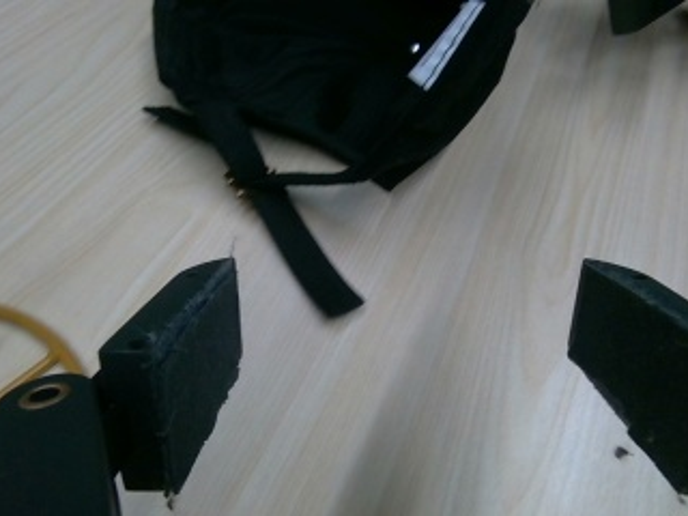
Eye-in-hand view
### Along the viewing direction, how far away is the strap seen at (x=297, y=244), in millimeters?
Around 204 mm.

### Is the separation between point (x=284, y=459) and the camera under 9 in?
Yes.

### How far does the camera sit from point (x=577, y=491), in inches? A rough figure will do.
About 6 in from the camera.

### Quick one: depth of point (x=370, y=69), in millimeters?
266 mm, roughly.

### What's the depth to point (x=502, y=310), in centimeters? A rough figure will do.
That's 19 cm.

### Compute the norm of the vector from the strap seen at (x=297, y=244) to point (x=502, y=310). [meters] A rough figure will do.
It's about 0.09 m.

